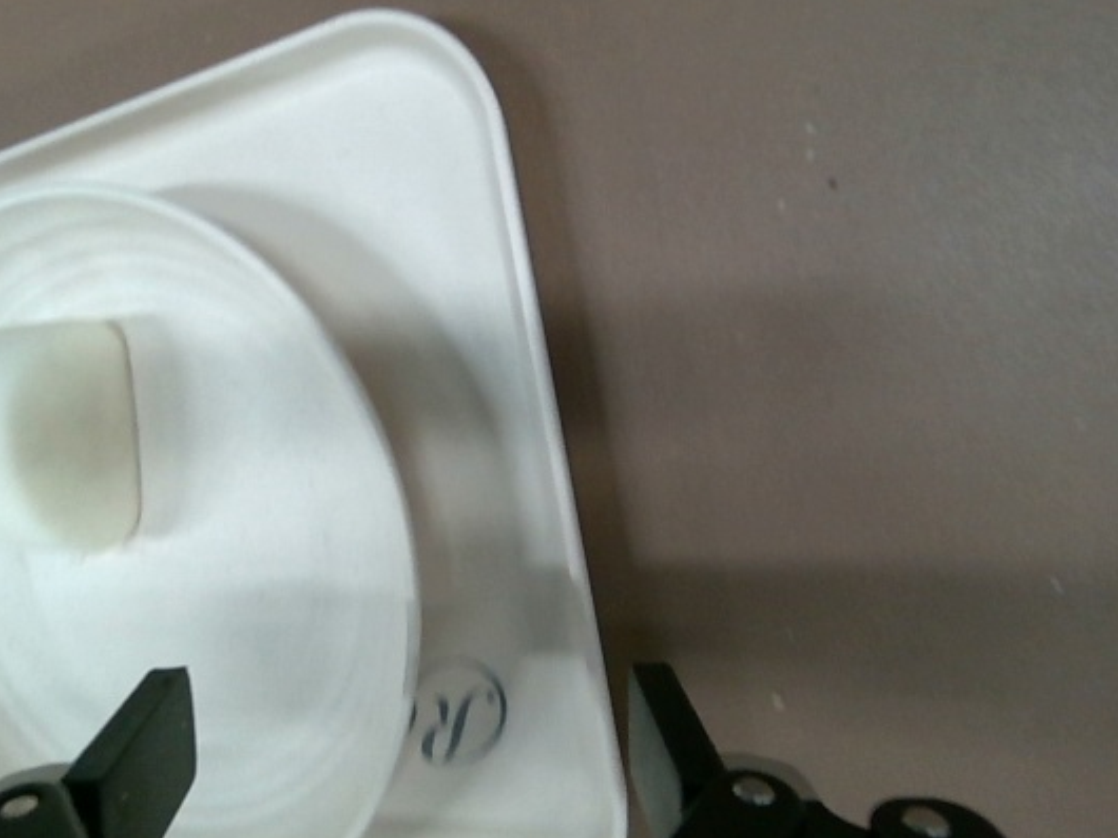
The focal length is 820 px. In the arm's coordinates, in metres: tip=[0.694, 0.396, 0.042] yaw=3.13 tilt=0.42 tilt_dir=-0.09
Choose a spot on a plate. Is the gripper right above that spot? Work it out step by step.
Plate: pixel (260, 575)
Where the gripper would land: (482, 622)
Offset right in the image ≈ -0.065 m
Offset up in the image ≈ 0.004 m
Image right, in the arm's axes = (cos(yaw), sin(yaw)) = (cos(3.13), sin(3.13)) = (-1.000, 0.012)
Image up, in the arm's axes = (-sin(yaw), cos(yaw)) = (-0.012, -1.000)
Move = offset right × image right + offset up × image up = -0.065 × (-1.000, 0.012) + 0.004 × (-0.012, -1.000) = (0.065, -0.005) m
New position = tip + move = (0.694, 0.396) + (0.065, -0.005) = (0.759, 0.391) m
Distance to move = √(0.065² + (-0.005)²) = 0.065 m
Lined up (within 0.02 m)? 0.065 ≥ 0.02, so no
